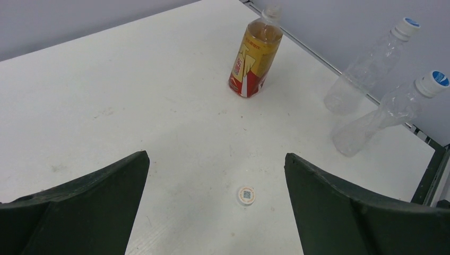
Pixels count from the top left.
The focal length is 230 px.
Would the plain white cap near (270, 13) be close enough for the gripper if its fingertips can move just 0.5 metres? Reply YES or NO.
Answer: YES
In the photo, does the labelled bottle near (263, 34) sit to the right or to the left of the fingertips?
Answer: right
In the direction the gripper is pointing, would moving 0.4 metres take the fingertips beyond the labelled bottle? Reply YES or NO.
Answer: YES
